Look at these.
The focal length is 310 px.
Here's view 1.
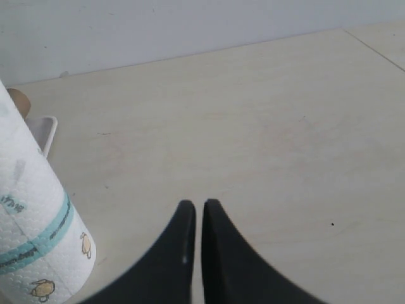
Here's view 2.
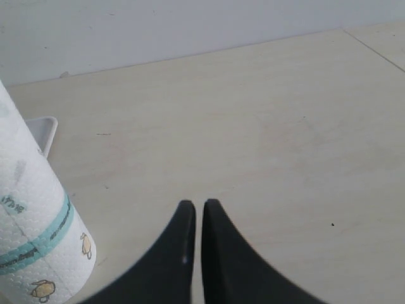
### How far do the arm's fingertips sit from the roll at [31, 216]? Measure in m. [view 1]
0.162

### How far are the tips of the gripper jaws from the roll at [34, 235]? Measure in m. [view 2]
0.169

